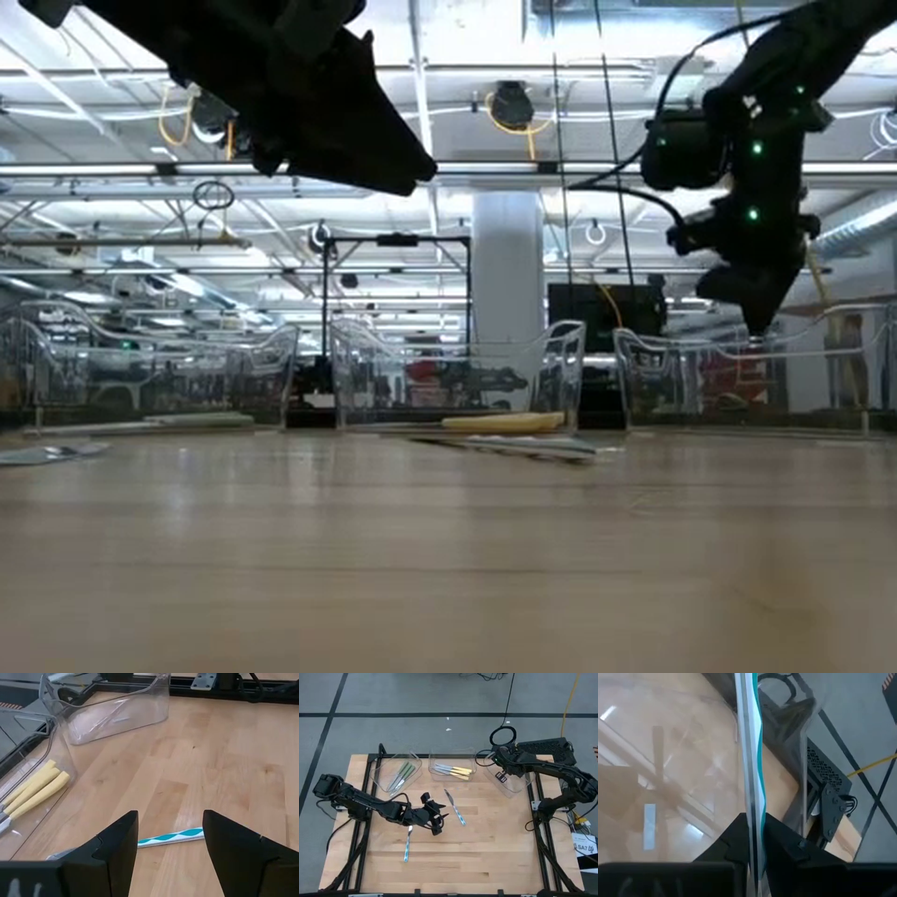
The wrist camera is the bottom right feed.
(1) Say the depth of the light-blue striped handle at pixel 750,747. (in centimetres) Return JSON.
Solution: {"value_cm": 8.2}
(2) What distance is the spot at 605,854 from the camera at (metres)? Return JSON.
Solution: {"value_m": 0.154}
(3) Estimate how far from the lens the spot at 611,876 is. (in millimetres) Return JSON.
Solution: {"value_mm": 34}
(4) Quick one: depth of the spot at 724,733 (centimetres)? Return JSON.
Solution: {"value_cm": 21.4}
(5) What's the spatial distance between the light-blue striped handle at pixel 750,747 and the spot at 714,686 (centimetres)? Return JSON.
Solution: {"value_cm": 15.6}
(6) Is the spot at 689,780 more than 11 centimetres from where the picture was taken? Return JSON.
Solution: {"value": true}
